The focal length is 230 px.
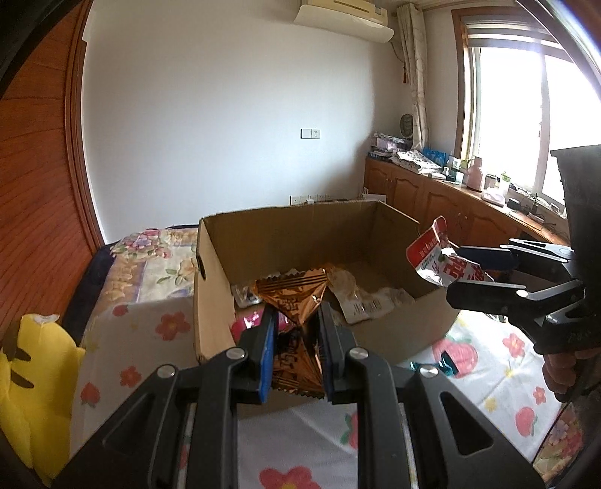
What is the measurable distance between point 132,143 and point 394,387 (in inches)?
79.82

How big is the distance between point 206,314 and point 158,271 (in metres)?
0.76

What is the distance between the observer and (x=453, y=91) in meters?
1.24

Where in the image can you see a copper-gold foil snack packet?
(297, 301)

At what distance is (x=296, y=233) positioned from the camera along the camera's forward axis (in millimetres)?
369

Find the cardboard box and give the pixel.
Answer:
(214, 286)

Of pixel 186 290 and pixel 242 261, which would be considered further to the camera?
pixel 186 290

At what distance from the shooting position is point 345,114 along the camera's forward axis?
178.3 centimetres

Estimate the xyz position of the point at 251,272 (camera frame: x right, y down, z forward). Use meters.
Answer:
(-0.077, 0.036, 0.373)

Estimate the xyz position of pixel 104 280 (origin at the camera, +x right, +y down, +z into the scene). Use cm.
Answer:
(-71.1, 11.2, 62.0)

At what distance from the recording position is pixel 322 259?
1.347 feet

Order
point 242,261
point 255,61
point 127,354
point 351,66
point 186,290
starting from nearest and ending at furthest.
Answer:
point 127,354 → point 242,261 → point 186,290 → point 255,61 → point 351,66

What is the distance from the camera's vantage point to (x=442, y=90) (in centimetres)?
131.9

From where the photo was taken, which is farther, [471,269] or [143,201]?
[143,201]

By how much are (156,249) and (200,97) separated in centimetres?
123.6

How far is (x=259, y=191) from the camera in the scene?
75.18 inches

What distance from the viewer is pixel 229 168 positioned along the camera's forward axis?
1723mm

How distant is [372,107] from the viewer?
70.99 inches

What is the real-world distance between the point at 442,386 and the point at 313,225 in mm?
329
